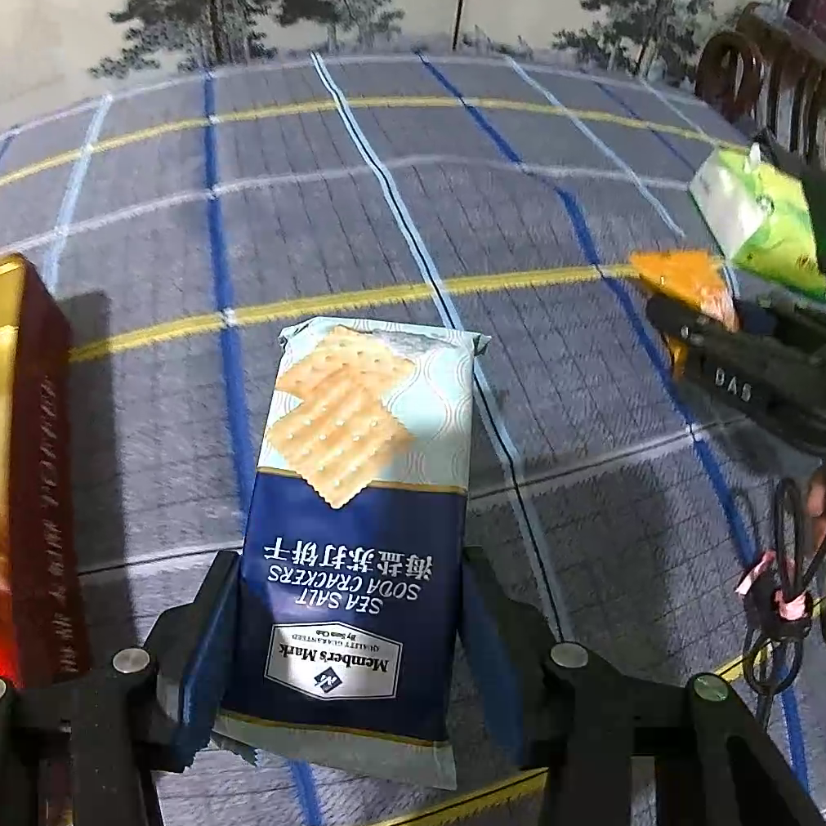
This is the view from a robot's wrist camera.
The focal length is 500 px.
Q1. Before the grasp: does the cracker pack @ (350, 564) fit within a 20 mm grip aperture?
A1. No.

